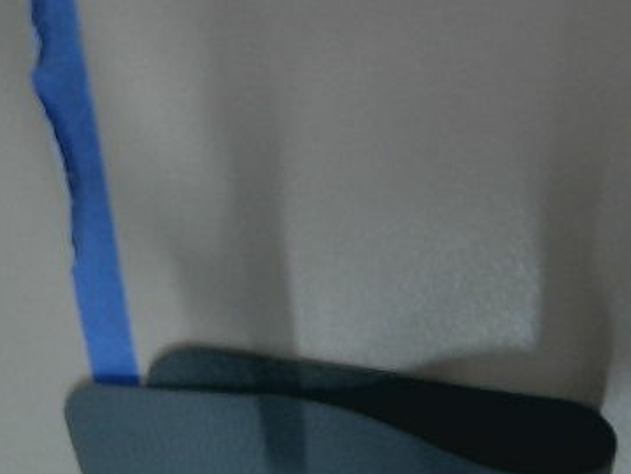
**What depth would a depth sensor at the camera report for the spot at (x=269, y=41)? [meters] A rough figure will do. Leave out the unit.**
0.13

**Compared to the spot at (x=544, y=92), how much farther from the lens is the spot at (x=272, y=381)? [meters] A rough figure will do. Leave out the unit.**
0.04

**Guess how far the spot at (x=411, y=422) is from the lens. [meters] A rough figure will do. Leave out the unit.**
0.16

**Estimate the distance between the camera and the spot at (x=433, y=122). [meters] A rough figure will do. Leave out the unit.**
0.13

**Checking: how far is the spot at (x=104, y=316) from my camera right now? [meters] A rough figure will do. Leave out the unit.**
0.16

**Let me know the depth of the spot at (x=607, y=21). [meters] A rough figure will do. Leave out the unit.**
0.11

